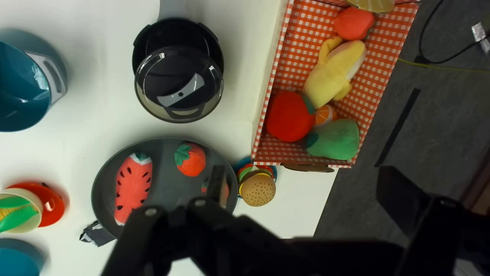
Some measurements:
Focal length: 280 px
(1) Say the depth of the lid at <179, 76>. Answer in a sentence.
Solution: From where the picture was taken, the lid at <179, 76> is about 34.9cm away.
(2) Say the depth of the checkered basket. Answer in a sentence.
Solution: From where the picture was taken, the checkered basket is about 43.1cm away.
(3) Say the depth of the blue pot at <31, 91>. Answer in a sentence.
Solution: From where the picture was taken, the blue pot at <31, 91> is about 39.7cm away.
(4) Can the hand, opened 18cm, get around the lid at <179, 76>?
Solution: yes
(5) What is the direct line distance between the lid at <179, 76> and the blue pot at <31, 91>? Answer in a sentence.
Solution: In the real scene, the lid at <179, 76> and the blue pot at <31, 91> are separated by 22.6cm, point to point.
